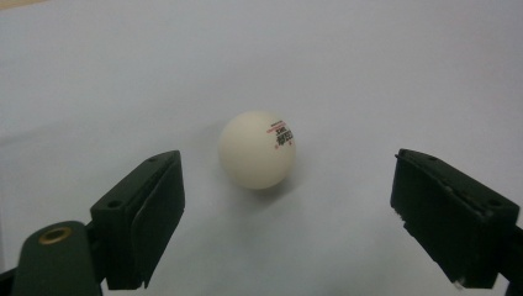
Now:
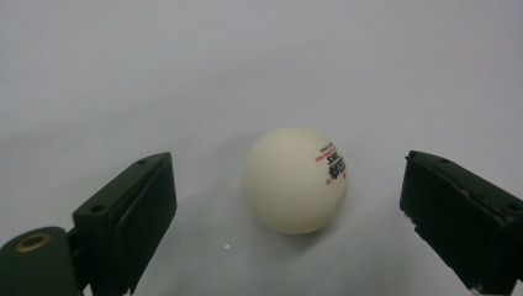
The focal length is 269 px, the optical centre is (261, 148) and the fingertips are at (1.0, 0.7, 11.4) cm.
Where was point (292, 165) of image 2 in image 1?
[251, 137]
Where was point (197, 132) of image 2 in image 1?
[185, 123]
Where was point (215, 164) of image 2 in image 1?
[199, 146]
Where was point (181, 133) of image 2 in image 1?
[173, 125]
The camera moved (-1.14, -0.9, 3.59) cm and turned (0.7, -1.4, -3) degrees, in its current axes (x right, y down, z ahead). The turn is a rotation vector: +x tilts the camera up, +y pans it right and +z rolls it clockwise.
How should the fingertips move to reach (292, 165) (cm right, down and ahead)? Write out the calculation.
Match in image 1: (251, 137)
Lens distortion: small
With the camera's turn undone = (251, 137) rotated by (-0.7, 1.4, 3) degrees = (258, 140)
Shift in x = 258 - 292 = -34 px
Pixels from centre = 258 - 261 = -3 px
Depth = (focal length * move right - pixels from centre * move ahead) / shift = (269 * (-1.14) - (-3) * 3.59) / (-34) = (-306.66 - (-10.77)) / (-34) = -295.89 / (-34) = 8.7 cm
Right of the camera = (x - centre x) * depth / focal length = (292 - 261) * 8.7 / 269 = 1.0 cm
Down from the camera = (y - centre y) * depth / focal length = (165 - 148) * 8.7 / 269 = 0.5 cm
From the fingertips = (right, down, depth) - fingertips = (1.0, 0.5, 8.7) - (1.0, 0.7, 11.4) = (0.0, -0.2, -2.7) cm
Between the fingers? yes
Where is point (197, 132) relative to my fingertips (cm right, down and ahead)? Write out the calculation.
Match in image 1: (185, 123)
Lens distortion: small
With the camera's turn undone = (185, 123) rotated by (-0.7, 1.4, 3) degrees = (193, 123)
Shift in y = 123 - 132 = -9 px, too small to triangulate
Depth by eye ≈ 13.3 cm
Right of the camera = (x - centre x) * depth / focal length = (197 - 261) * 13.3 / 269 = -3.2 cm
Down from the camera = (y - centre y) * depth / focal length = (132 - 148) * 13.3 / 269 = -0.8 cm
From the fingertips = (right, down, depth) - fingertips = (-3.2, -0.8, 13.3) - (1.0, 0.7, 11.4) = (-4.2, -1.5, 1.9) cm
Between the fingers? no
